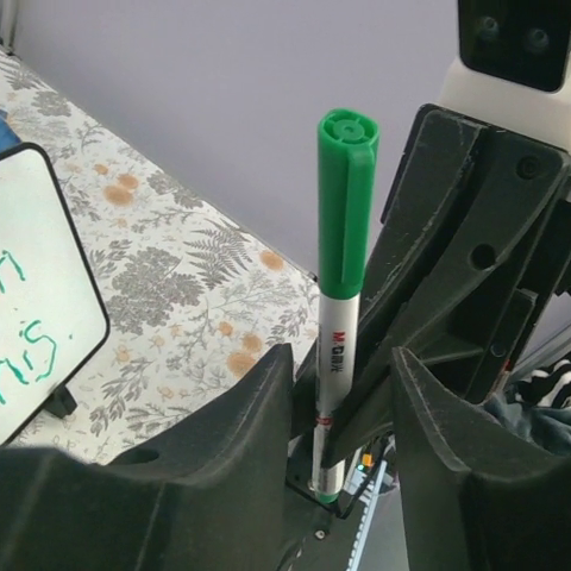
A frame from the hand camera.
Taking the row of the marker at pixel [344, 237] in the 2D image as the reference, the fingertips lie below it.
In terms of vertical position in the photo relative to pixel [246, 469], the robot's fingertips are further up.
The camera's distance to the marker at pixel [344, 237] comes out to 11.1cm.
